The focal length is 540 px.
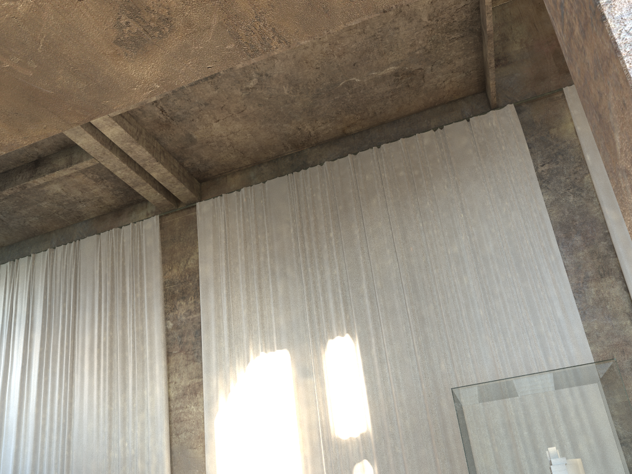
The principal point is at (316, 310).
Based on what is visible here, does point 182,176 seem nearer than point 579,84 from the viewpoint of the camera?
No

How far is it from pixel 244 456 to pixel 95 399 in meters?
4.16

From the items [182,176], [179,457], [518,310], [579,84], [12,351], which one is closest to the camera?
[579,84]

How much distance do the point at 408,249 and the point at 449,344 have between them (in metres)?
2.21

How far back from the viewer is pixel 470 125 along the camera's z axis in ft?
38.6

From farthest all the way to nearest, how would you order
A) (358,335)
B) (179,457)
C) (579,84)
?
(179,457) → (358,335) → (579,84)

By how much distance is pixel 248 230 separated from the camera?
42.0 feet

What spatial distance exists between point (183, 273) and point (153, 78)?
391 inches

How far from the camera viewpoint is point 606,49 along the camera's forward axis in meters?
2.18

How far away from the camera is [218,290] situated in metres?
12.6

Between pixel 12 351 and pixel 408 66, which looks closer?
pixel 408 66

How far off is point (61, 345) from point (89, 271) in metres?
2.03

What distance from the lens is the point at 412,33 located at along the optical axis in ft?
33.8

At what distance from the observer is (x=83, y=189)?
44.6 feet

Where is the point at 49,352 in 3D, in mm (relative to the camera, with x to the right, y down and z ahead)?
(-6748, 1071, 13712)

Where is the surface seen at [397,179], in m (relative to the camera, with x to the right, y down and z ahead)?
(1.77, -2.85, 11.86)

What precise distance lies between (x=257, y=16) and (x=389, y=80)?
8908 millimetres

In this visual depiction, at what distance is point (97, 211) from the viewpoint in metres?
14.6

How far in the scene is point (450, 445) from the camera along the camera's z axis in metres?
9.86

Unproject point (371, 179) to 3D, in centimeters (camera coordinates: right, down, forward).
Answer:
(125, -292, 1211)

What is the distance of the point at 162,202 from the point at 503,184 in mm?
8084

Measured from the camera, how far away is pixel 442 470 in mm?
9694

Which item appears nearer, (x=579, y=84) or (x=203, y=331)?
(x=579, y=84)
